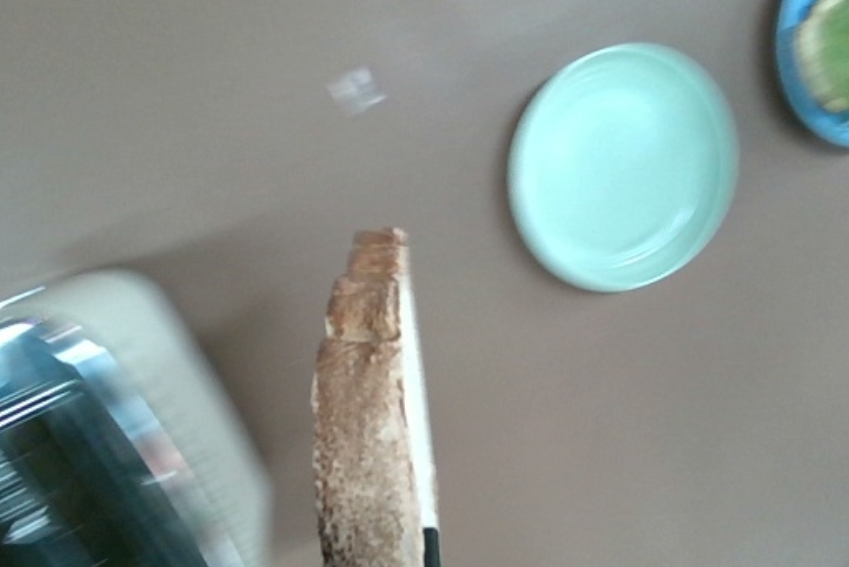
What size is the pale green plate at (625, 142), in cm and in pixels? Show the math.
Real size: about 20.2 cm
Edge pixels: (623, 45), (623, 290)
Size in the image = 290 - 45 = 245 px
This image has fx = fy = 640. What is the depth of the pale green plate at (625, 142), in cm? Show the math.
Depth = focal length * real size / size in the image = 640 * 20.2 / 245 = 52.8 cm
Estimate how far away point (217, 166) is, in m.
0.485
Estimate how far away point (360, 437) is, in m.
0.127
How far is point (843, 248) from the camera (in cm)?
62.6
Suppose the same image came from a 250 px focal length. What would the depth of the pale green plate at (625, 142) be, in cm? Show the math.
Depth = focal length * real size / size in the image = 250 * 20.2 / 245 = 20.6 cm
